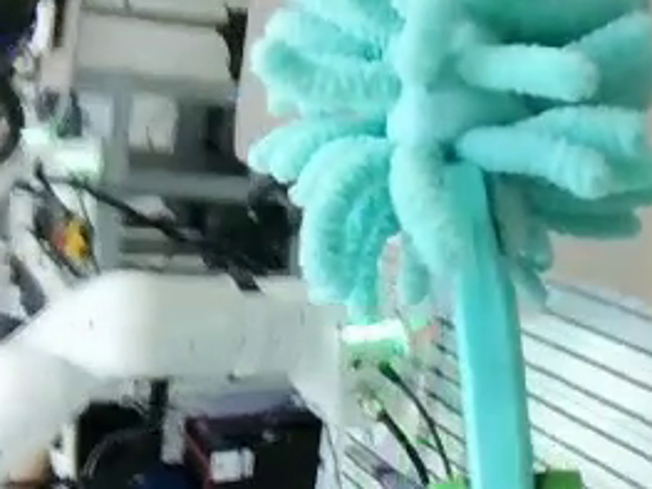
[INFO] distant one of the surface at (430, 212), the surface at (621, 433): the surface at (621, 433)
[INFO] distant one of the surface at (321, 177), the surface at (211, 309): the surface at (211, 309)
[INFO] distant one of the surface at (373, 127), the surface at (412, 457): the surface at (412, 457)
[INFO] the surface at (363, 413) observed depth: 97.7 centimetres
[INFO] the surface at (211, 309) / the surface at (363, 413) distance: 21.6 centimetres
